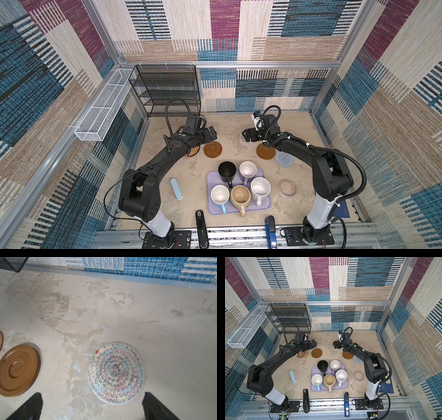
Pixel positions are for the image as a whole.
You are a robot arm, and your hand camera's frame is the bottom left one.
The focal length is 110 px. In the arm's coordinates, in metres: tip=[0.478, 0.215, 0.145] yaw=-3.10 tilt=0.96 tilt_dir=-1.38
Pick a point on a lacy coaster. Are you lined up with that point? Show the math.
Lacy coaster: at (115, 373)
Going straight down, the gripper lands at: (105, 399)
Gap right in the picture ~ 0.022 m
Gap up in the picture ~ 0.040 m
Picture right, in the arm's axes = (cos(yaw), sin(yaw)) = (cos(-3.10), sin(-3.10)) = (-0.999, -0.042)
Picture up, in the arm's axes = (-sin(yaw), cos(yaw)) = (0.042, -0.999)
Move = gap right * picture right + gap up * picture up = 0.022 * (-0.999, -0.042) + 0.040 * (0.042, -0.999) = (-0.020, -0.041) m
Target = tip + move = (0.478, 0.215) + (-0.020, -0.041) = (0.458, 0.174) m
Distance to move = sqrt((-0.020)**2 + (-0.041)**2) = 0.046 m
Lined up (within 0.02 m)? 0.046 >= 0.02, so no
